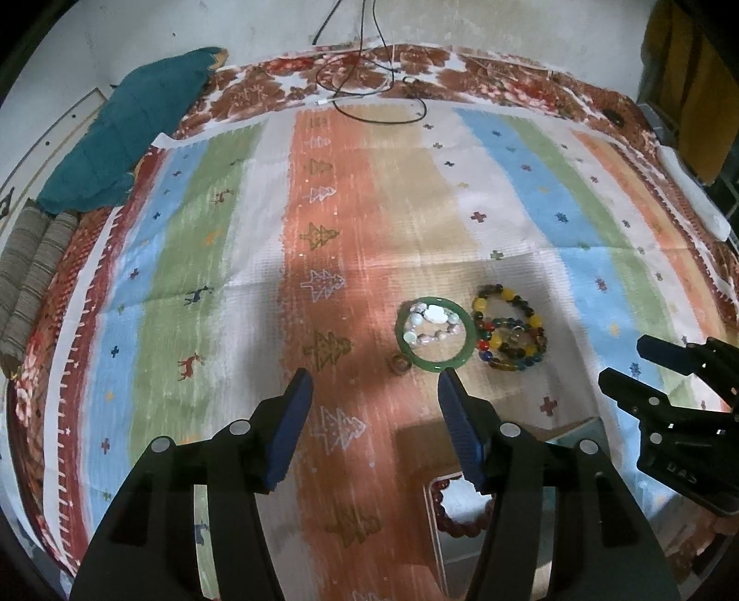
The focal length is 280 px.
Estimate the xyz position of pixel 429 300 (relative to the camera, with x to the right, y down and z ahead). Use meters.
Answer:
(0.053, -0.004, 0.268)

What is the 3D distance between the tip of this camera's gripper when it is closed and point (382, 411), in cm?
9.9

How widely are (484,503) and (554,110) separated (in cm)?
90.9

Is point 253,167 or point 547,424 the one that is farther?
point 253,167

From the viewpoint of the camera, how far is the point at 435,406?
221 millimetres

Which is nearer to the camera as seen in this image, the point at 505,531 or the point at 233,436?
the point at 505,531

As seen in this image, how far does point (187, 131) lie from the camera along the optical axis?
1.505 ft

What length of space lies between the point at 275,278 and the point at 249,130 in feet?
1.239

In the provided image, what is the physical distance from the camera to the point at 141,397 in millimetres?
209

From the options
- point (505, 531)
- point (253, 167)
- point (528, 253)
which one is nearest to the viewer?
point (505, 531)

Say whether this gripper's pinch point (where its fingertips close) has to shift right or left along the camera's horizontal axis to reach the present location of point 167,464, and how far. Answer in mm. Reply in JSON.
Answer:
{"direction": "left", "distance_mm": 59}

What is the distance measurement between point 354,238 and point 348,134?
23.4 cm

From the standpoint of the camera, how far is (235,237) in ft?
0.995

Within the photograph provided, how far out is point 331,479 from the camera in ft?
0.606

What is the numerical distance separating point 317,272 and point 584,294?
306 mm

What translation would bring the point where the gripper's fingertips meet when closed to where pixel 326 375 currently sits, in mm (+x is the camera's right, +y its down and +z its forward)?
(-39, 24, 98)

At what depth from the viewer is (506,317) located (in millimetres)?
260

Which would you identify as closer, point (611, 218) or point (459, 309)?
point (459, 309)

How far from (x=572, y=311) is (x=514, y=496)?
28.3 cm

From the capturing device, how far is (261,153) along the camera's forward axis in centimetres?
38.7

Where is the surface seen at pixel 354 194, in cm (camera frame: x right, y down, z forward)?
(-2.5, -13.8, 33.5)

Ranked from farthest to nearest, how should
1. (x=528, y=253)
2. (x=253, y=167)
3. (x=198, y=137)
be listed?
(x=198, y=137)
(x=253, y=167)
(x=528, y=253)

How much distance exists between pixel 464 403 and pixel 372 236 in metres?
0.240

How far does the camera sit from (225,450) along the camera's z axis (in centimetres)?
6.5

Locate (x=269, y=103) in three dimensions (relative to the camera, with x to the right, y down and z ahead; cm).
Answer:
(-23.5, -45.3, 49.1)

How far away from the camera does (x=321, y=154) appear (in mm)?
379

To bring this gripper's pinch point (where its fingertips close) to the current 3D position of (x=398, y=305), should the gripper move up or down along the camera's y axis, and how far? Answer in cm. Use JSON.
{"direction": "up", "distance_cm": 3.5}
